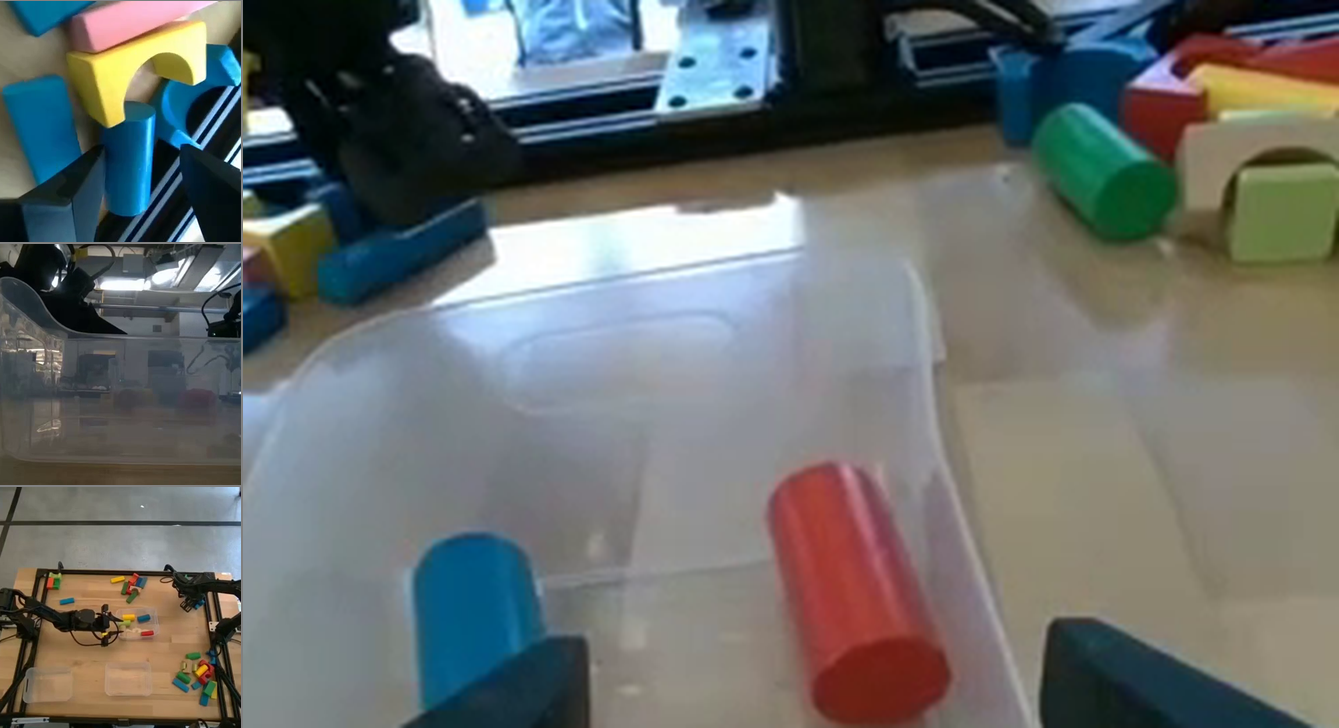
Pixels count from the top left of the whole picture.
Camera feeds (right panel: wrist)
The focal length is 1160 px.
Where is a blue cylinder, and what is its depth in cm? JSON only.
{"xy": [473, 601], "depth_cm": 26.1}
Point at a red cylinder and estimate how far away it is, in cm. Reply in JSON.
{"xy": [858, 598], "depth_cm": 24.2}
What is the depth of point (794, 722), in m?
0.261
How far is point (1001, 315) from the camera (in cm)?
38.2
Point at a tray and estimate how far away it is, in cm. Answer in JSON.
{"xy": [341, 540], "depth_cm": 34.4}
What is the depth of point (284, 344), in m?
0.454
